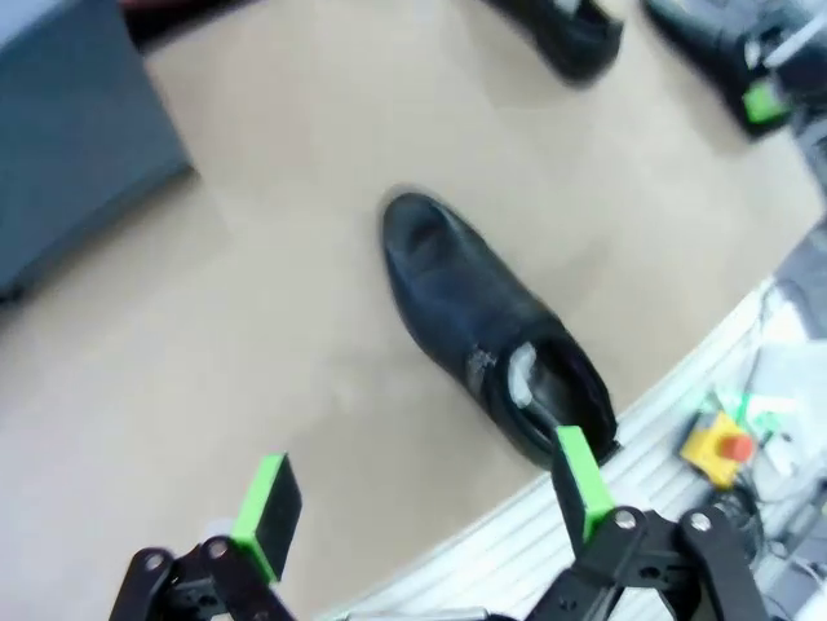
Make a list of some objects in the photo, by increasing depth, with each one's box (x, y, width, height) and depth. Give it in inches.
dark gray box: [0, 0, 189, 296], 12.0 in
black leather shoe: [381, 193, 235, 275], 13.5 in
black leather shoe: [488, 0, 135, 83], 15.6 in
black leather shoe: [644, 0, 144, 137], 16.5 in

